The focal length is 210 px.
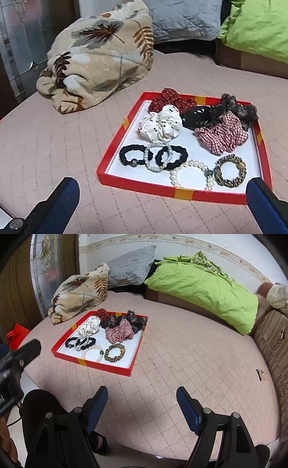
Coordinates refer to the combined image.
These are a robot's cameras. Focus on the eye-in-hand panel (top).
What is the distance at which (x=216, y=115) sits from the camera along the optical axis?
0.373 metres

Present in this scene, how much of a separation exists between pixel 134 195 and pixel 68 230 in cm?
11.6

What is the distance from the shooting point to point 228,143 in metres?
0.333

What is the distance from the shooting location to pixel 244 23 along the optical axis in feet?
1.860

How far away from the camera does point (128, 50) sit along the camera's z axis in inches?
22.43

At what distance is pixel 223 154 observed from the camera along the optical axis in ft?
1.103

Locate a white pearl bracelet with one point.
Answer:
(191, 174)

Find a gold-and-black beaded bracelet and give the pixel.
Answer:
[229, 170]

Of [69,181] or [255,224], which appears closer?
[69,181]

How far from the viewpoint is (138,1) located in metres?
0.784

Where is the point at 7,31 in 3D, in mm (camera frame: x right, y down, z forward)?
(-666, -407, 765)

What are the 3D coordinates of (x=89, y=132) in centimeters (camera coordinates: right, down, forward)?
(-11.8, 3.3, 43.3)

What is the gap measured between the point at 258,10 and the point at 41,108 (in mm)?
753

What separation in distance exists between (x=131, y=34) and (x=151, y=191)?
484mm

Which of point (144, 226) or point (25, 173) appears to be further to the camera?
point (25, 173)

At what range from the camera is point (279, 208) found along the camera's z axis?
72mm

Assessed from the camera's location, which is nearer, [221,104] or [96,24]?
[221,104]

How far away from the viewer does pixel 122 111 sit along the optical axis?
0.496 metres

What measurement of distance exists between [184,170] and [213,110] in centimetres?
13.6
